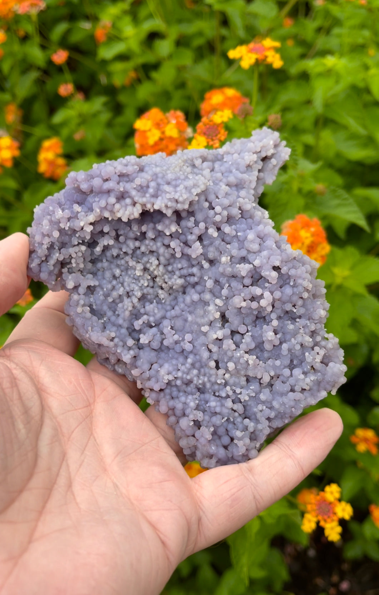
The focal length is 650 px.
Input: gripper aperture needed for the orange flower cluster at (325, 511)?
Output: 0.033 m
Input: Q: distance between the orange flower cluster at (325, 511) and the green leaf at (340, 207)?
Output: 0.210 m
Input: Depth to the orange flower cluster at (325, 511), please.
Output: 0.438 m
